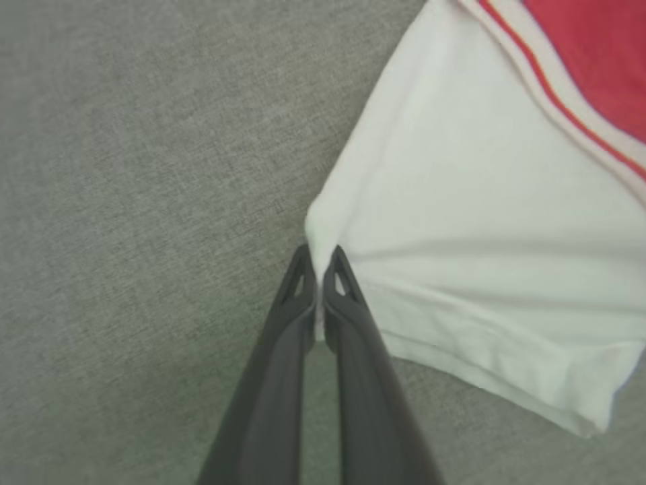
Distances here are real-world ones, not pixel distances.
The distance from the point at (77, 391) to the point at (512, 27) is 20.9 centimetres.
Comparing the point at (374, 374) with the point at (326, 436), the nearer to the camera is the point at (374, 374).
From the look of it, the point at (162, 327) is 11.4 centimetres from the camera.
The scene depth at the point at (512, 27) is 12.3 centimetres.
